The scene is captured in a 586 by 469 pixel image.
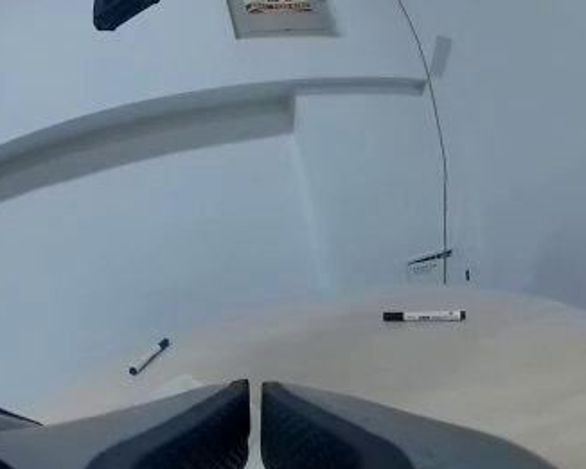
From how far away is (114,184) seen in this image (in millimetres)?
883

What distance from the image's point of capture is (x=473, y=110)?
3.540ft

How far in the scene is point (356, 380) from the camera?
337mm

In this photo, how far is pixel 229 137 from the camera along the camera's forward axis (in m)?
1.03

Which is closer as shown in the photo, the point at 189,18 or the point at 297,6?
the point at 189,18

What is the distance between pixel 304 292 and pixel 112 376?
81.9 centimetres

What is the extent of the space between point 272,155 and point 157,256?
0.61m

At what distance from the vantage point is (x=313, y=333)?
1.682 feet

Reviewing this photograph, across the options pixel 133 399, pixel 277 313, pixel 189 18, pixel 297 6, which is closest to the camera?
pixel 133 399

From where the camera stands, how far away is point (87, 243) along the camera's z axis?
2.780 ft

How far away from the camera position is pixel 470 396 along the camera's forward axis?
9.90 inches

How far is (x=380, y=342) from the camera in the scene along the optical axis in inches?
16.80

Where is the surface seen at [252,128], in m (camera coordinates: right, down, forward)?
(-0.159, -0.438, 1.063)

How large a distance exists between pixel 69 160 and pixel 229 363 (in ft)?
3.23

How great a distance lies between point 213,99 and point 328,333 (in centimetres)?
91.0

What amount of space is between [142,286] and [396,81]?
1.41 m

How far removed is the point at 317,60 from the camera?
38.91 inches

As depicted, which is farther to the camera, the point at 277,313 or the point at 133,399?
the point at 277,313

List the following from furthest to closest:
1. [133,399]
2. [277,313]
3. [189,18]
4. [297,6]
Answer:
[297,6]
[189,18]
[277,313]
[133,399]

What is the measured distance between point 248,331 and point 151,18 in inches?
44.99

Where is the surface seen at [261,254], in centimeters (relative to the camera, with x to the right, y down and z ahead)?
(-12.5, 7.9, 107.4)

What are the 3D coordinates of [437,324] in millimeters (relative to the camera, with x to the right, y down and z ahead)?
(256, 154, 439)

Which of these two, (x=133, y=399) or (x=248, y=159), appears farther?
(x=248, y=159)
